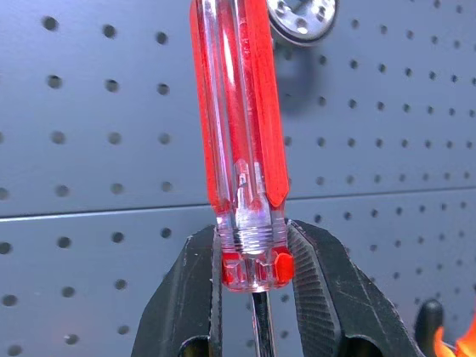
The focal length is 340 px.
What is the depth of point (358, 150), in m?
0.231
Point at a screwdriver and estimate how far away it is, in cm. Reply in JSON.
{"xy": [244, 150], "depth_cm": 9.8}
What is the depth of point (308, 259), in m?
0.081
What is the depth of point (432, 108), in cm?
25.6
